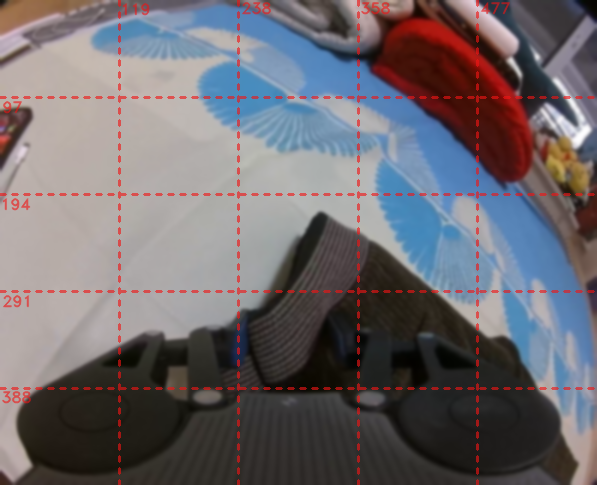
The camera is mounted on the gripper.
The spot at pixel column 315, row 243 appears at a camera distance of 6.9 inches.
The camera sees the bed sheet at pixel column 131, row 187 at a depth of 8.1 inches.
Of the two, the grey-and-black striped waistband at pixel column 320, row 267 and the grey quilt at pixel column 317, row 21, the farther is the grey quilt.
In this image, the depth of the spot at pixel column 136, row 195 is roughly 8.0 inches.
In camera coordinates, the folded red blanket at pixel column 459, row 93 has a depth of 22.1 inches.
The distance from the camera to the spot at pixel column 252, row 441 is 1.8 inches.
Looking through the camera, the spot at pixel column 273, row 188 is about 10.5 inches away.
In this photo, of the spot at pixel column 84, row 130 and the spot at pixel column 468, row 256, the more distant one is the spot at pixel column 468, row 256.
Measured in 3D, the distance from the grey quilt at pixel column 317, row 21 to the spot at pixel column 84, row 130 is 25.9 inches.
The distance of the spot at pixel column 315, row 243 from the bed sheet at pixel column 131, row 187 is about 6.4 inches.
